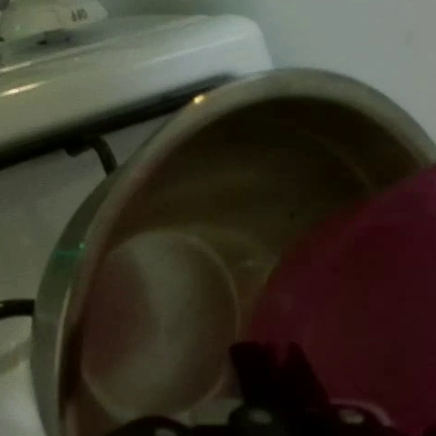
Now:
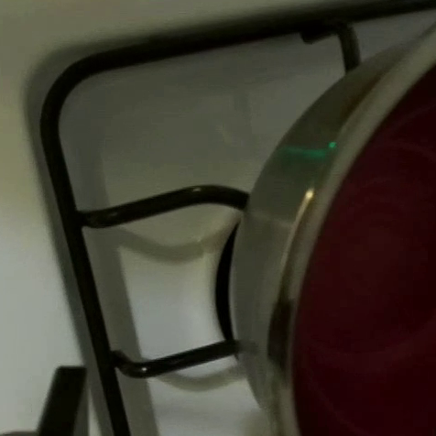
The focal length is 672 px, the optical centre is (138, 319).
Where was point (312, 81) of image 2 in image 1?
[83, 187]
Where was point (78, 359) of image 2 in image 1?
out of view
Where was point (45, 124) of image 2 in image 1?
out of view
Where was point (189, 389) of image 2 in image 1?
out of view
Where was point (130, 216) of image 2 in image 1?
out of view
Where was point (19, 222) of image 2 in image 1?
out of view
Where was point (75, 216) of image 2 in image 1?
out of view
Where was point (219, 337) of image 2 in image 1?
out of view
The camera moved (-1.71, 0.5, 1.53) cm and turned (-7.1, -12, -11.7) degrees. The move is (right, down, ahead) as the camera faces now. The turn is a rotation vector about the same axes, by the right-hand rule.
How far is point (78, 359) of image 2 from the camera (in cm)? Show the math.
Same point in image 1: out of view, so can't triangulate
Depth by eye ≈ 26.6 cm
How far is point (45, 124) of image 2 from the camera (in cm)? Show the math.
Same point in image 1: out of view, so can't triangulate
Depth by eye ≈ 24.7 cm
